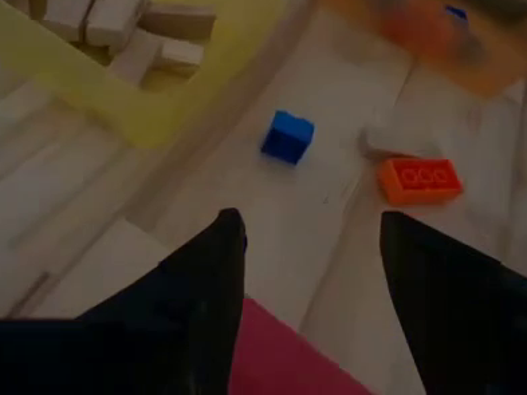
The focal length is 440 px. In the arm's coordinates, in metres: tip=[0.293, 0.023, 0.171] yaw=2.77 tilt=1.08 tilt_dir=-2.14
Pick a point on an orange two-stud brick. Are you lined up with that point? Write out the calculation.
Orange two-stud brick: at (419, 181)
Spot straight below the gripper: (189, 384)
Gap right in the image ~ 0.161 m
Gap up in the image ~ 0.155 m
Image right, in the arm's axes = (cos(yaw), sin(yaw)) = (cos(2.77), sin(2.77)) = (-0.932, 0.363)
Image up, in the arm's axes = (-sin(yaw), cos(yaw)) = (-0.363, -0.932)
Move = gap right * image right + gap up * image up = 0.161 * (-0.932, 0.363) + 0.155 * (-0.363, -0.932) = (-0.206, -0.086) m
Goal = tip + move = (0.293, 0.023) + (-0.206, -0.086) = (0.087, -0.063) m
Distance to move = sqrt((-0.206)**2 + (-0.086)**2) = 0.223 m
Lined up (within 0.02 m)? 0.223 >= 0.02, so no
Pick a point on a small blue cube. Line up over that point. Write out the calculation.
Small blue cube: at (291, 131)
Spot straight below the gripper: (189, 384)
Gap right in the image ~ 0.046 m
Gap up in the image ~ 0.166 m
Image right, in the arm's axes = (cos(yaw), sin(yaw)) = (cos(2.77), sin(2.77)) = (-0.932, 0.363)
Image up, in the arm's axes = (-sin(yaw), cos(yaw)) = (-0.363, -0.932)
Move = gap right * image right + gap up * image up = 0.046 * (-0.932, 0.363) + 0.166 * (-0.363, -0.932) = (-0.103, -0.138) m
Goal = tip + move = (0.293, 0.023) + (-0.103, -0.138) = (0.190, -0.115) m
Distance to move = sqrt((-0.103)**2 + (-0.138)**2) = 0.172 m
Already lined up (within 0.02 m)? 0.172 >= 0.02, so no
